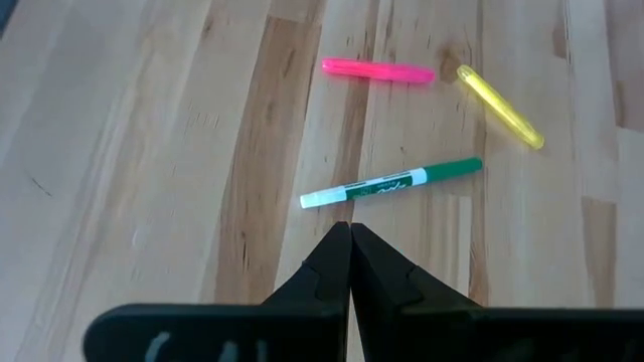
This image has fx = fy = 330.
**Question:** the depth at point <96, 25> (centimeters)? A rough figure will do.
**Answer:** 23 cm

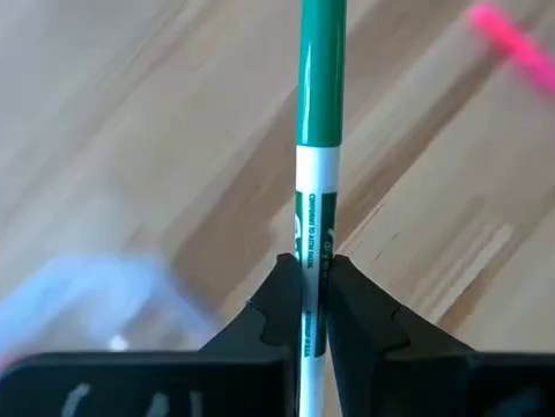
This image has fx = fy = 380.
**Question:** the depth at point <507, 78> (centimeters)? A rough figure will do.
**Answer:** 25 cm

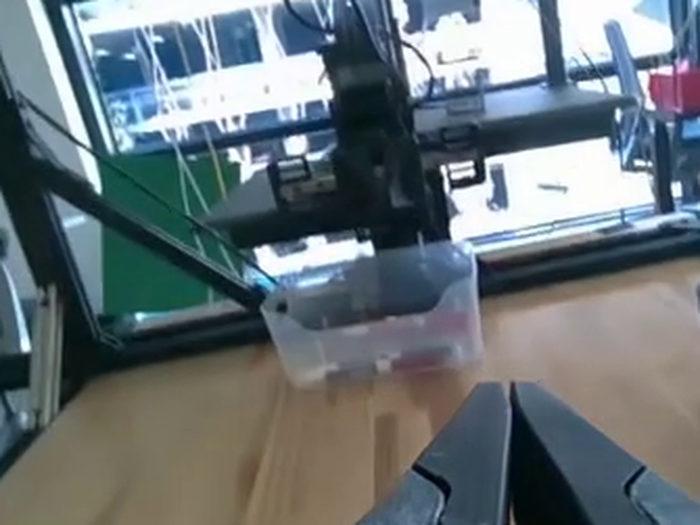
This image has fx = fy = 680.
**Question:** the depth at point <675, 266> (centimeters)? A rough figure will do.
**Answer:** 71 cm

